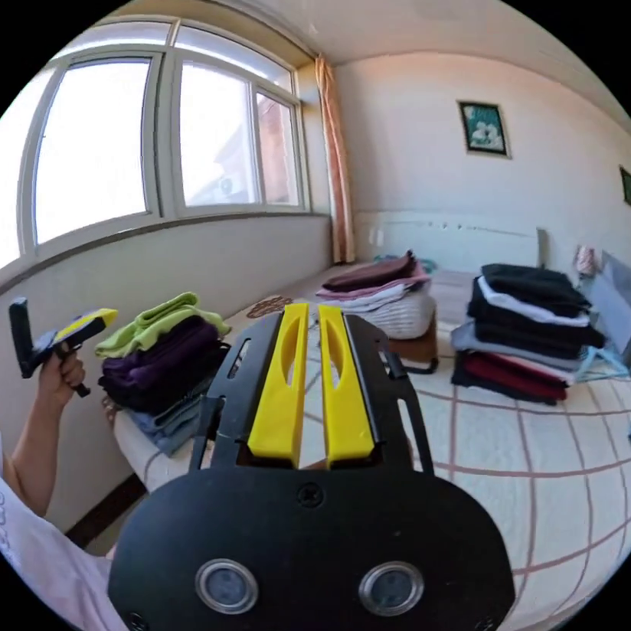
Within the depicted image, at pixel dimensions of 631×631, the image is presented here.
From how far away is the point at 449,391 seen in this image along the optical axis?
0.542 metres

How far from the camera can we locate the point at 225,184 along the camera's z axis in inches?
52.97

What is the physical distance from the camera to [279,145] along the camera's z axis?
176.0 cm

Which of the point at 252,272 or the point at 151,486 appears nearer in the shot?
the point at 151,486

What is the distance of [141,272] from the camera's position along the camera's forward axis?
0.822 meters

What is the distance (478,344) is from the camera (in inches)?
18.23

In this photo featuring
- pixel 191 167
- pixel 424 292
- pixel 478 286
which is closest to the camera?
pixel 478 286

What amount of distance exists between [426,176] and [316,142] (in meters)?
1.193

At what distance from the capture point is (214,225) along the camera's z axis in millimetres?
1141

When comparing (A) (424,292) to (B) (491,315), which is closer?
(B) (491,315)

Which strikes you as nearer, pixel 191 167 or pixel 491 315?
pixel 491 315

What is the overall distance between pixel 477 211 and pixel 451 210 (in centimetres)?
27.7

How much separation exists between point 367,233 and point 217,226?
1709mm

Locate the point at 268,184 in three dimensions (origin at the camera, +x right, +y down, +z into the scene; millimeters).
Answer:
(-421, -1189, 1714)

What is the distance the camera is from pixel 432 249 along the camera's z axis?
202.4 cm

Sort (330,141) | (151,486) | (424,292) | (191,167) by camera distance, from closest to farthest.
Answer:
(151,486) < (424,292) < (191,167) < (330,141)

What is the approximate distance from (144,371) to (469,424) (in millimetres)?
821

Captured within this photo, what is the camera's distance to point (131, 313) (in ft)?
2.594

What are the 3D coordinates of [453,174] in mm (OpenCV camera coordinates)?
(1366, -1436, 1619)

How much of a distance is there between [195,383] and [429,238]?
7.755 feet

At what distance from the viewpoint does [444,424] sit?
0.441 m

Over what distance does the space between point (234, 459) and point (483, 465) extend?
54.0 cm

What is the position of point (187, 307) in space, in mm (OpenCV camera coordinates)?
(-411, -32, 619)
